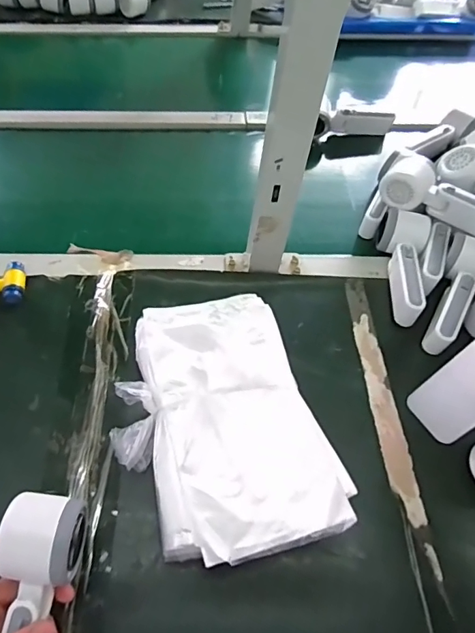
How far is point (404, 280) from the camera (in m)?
0.548
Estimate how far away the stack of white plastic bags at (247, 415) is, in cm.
44.7
